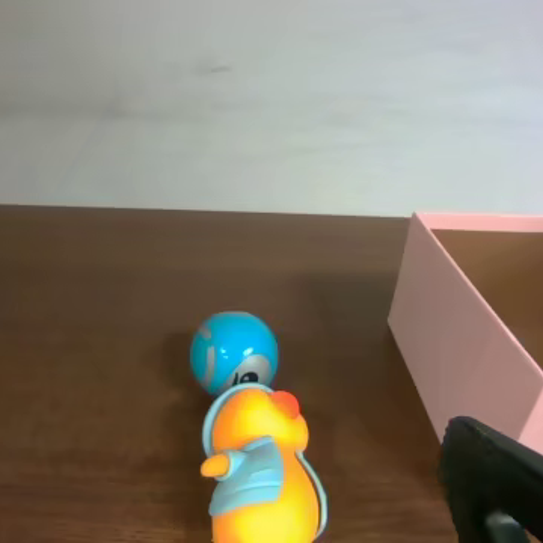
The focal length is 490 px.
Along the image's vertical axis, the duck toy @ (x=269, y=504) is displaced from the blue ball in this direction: down.
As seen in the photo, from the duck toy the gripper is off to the left.
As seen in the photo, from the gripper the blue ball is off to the right.
